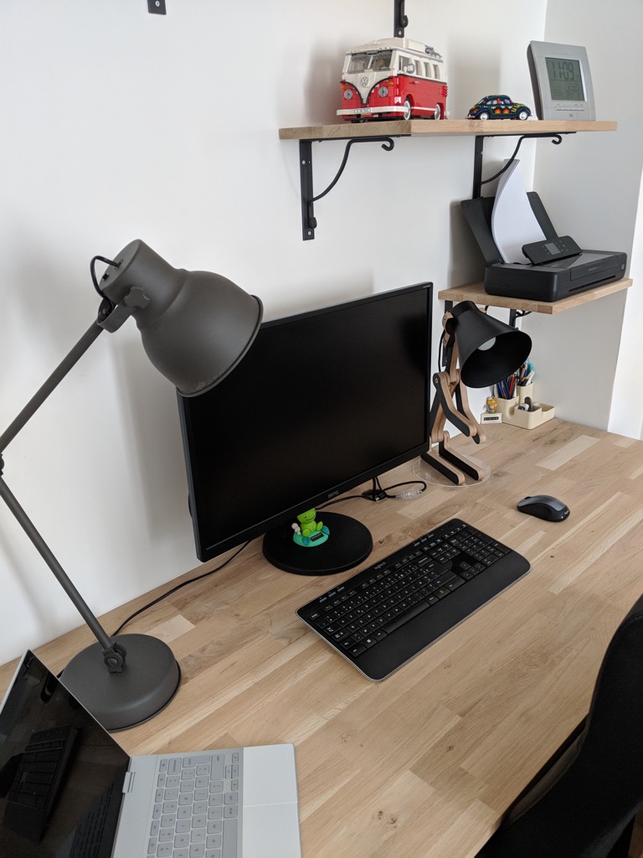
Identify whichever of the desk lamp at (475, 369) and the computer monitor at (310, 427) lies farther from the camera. The desk lamp.
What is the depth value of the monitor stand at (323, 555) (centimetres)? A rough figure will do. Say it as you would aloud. One hundred eighty-one centimetres.
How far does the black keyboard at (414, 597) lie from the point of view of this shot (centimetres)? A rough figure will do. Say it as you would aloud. One hundred sixty-eight centimetres.
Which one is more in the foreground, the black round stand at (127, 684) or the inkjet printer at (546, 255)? The black round stand.
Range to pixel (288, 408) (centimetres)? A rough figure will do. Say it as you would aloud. One hundred seventy centimetres.
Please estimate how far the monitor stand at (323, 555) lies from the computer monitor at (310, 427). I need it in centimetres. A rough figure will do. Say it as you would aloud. Twenty-four centimetres.
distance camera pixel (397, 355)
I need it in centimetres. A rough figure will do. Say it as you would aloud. One hundred eighty-seven centimetres.
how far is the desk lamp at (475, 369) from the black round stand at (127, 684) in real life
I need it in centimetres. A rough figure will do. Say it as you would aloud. Ninety-two centimetres.
